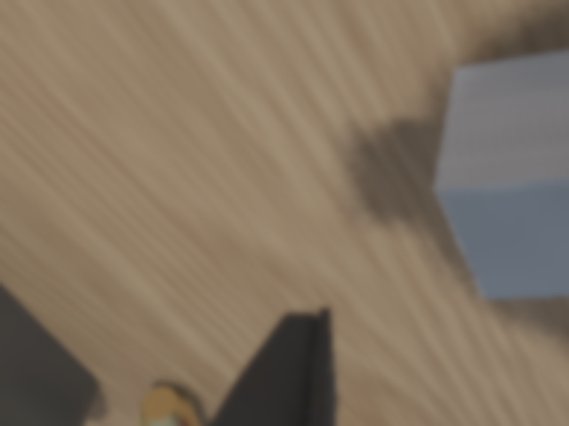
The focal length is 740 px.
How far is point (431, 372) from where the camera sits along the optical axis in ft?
0.68

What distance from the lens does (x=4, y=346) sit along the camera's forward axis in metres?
0.23

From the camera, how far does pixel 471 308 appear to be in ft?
0.57

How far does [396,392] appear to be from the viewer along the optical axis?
0.727ft

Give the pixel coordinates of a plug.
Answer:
(169,424)

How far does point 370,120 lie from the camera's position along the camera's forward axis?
135 millimetres

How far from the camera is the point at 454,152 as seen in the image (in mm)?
106

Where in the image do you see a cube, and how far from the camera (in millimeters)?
(550, 175), 96 millimeters
